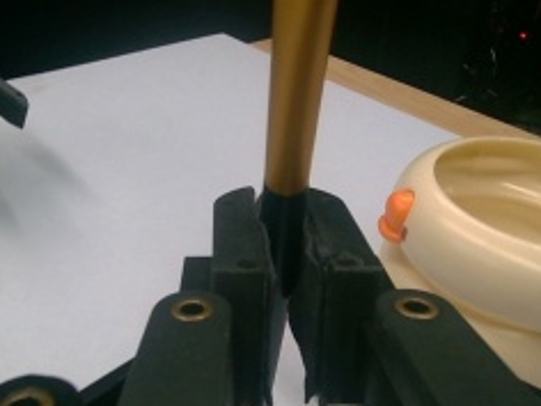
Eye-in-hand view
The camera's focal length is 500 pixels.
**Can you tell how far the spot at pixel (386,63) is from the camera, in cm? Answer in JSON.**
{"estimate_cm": 157.5}

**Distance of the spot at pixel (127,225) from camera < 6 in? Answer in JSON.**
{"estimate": false}

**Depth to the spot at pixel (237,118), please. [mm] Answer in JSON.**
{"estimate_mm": 463}

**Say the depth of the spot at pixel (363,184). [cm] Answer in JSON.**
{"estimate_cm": 38.0}

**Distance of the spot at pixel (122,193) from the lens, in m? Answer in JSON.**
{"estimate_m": 0.357}

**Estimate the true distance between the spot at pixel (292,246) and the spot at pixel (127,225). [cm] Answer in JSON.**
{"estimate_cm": 26.1}

